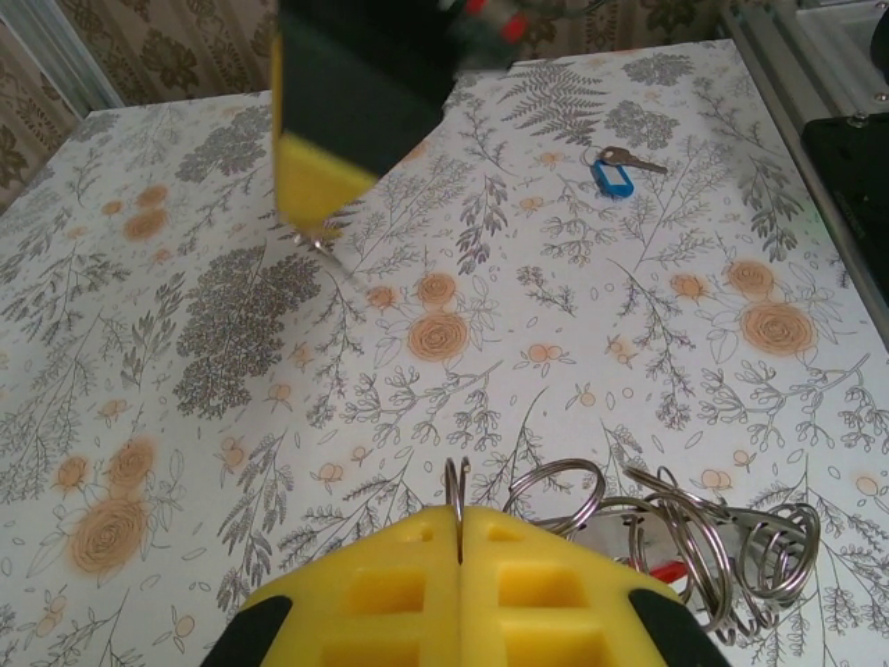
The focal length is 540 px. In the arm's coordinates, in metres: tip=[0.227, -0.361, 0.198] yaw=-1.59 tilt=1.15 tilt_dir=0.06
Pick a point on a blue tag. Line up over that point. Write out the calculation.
Blue tag: pixel (611, 174)
Where the gripper would land: below the image
Error right in the image ~ 0.096 m
Error up in the image ~ 0.328 m
Image right, in the arm's axes = (cos(yaw), sin(yaw)) = (cos(-1.59), sin(-1.59)) = (-0.019, -1.000)
Image up, in the arm's axes = (-sin(yaw), cos(yaw)) = (1.000, -0.019)
Move = error right * image right + error up * image up = 0.096 * (-0.019, -1.000) + 0.328 * (1.000, -0.019) = (0.326, -0.102) m
Goal = tip + move = (0.227, -0.361) + (0.326, -0.102) = (0.553, -0.463) m
Distance to move = sqrt(0.326**2 + (-0.102)**2) = 0.342 m
Lined up before the move (within 0.02 m)? 0.342 >= 0.02, so no
